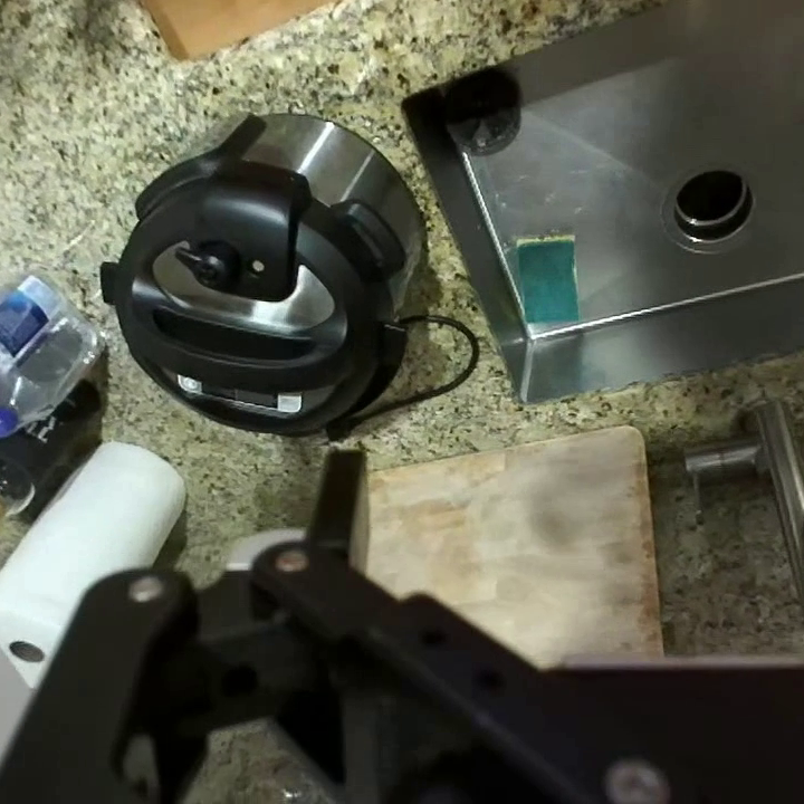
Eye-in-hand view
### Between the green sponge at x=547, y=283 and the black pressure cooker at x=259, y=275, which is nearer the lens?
black pressure cooker

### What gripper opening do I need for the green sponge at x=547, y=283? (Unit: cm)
7.3

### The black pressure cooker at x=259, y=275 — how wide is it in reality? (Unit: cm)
24.5

